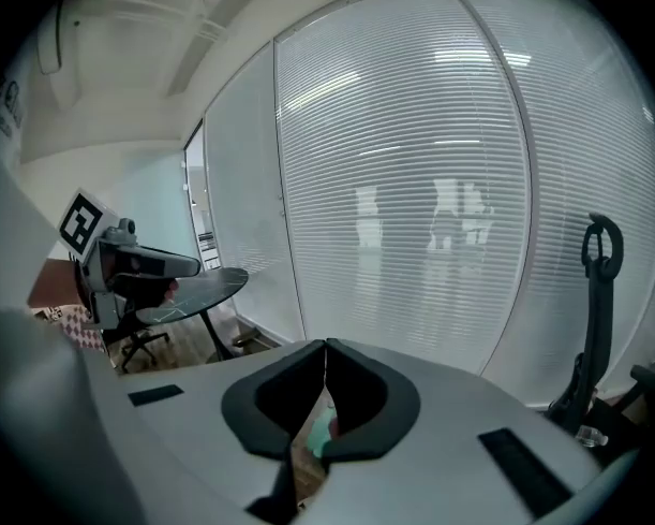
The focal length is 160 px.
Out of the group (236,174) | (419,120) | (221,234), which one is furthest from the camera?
(221,234)

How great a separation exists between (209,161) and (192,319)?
6.494 feet

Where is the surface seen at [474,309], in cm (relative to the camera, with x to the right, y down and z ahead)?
(62.5, 20.4, 53.5)

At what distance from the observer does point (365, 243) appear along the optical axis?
72.2 centimetres

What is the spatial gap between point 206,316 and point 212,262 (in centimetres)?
218.2

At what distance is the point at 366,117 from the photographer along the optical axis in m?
0.53

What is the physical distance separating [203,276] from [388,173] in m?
1.51

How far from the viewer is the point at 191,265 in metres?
0.18

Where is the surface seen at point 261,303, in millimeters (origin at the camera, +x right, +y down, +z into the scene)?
(-608, 374, 1404)

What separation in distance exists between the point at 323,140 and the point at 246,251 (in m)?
1.03

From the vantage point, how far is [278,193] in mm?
900

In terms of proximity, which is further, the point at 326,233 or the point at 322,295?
the point at 322,295

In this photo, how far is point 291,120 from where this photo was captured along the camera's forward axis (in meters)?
0.70

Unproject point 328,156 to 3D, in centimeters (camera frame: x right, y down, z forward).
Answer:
(0.4, -49.5, 67.4)

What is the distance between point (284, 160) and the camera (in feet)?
2.65

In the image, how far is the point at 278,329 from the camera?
4.557 feet

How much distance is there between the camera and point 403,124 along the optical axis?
1.556 ft

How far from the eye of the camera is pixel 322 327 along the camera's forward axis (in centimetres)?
105.9

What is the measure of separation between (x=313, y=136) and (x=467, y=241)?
82.6 cm

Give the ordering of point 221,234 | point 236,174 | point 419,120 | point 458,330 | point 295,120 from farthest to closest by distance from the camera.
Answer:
point 221,234 → point 236,174 → point 295,120 → point 458,330 → point 419,120

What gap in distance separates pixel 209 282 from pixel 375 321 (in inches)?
44.35

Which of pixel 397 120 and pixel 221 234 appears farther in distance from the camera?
pixel 221 234

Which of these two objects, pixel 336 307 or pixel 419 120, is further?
pixel 336 307
